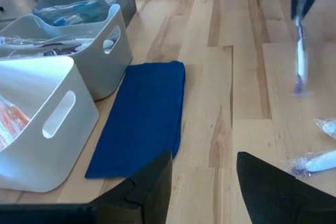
Looking at the image, is the bins at column 30, row 134 situated on the gripper's left or right? Left!
how far forward must the claw go to be level with the bins at column 30, row 134
Measure in cm. Approx. 7.1 cm.
